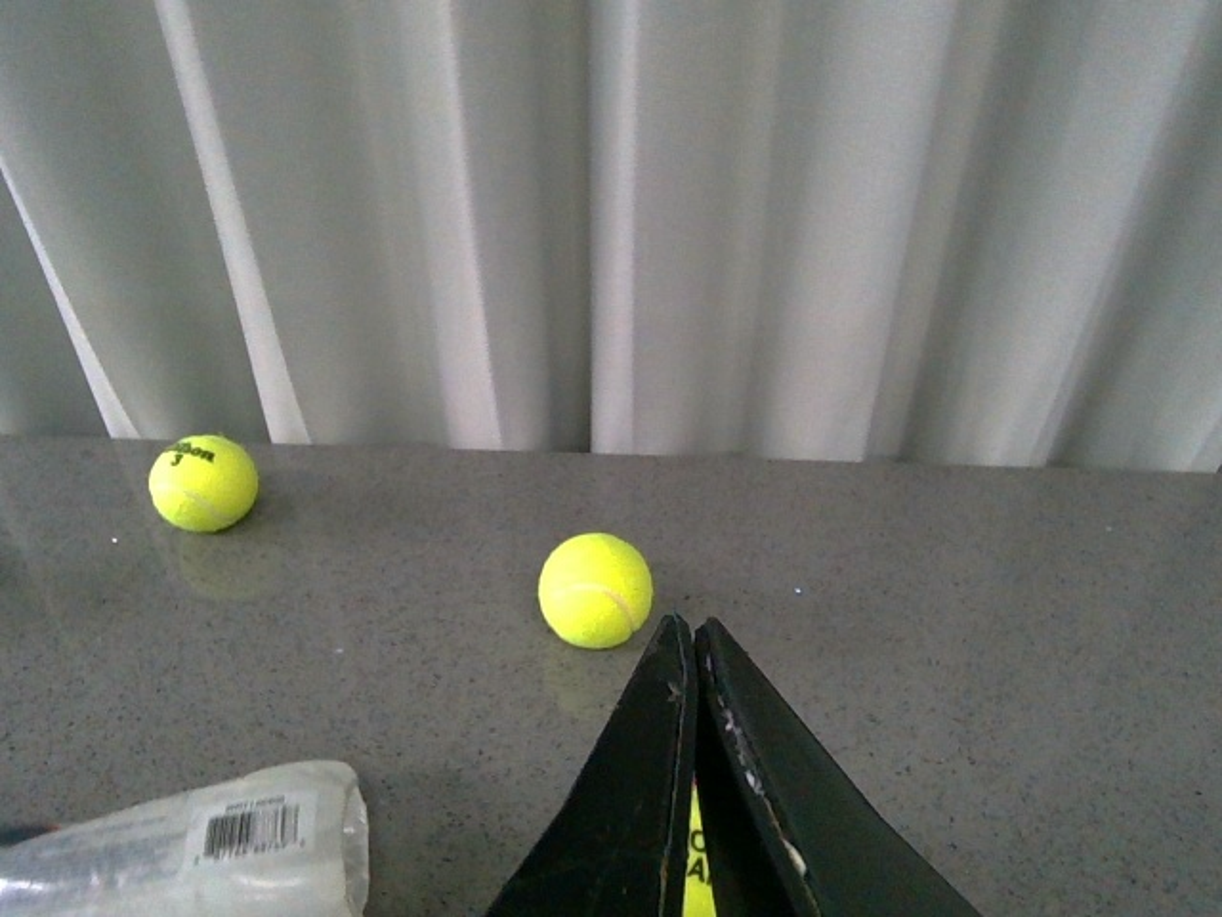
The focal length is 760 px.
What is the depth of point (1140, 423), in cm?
66.0
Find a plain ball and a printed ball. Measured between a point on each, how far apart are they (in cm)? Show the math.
Plain ball: pixel (594, 591), depth ~ 42.9 cm
Printed ball: pixel (203, 484), depth ~ 52.5 cm
Offset across the image ~ 28.0 cm
Depth offset = 52.5 - 42.9 = 9.6 cm
Total distance = sqrt(offset across the image**2 + depth offset**2) = sqrt(28.0**2 + 9.6**2) = 29.6 cm
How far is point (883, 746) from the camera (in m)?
0.406
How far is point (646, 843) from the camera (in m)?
0.063
